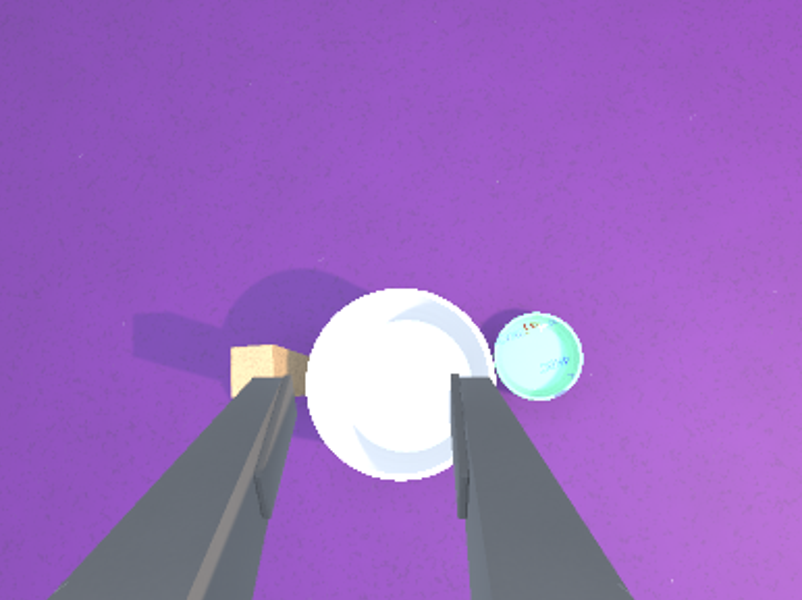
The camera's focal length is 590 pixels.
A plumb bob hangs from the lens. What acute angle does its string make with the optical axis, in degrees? 10
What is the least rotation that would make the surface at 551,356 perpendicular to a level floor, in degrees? 90
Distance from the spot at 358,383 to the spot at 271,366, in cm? 10.6
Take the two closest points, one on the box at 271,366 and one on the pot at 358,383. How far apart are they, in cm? 1.6
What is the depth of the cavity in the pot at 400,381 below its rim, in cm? 7.9
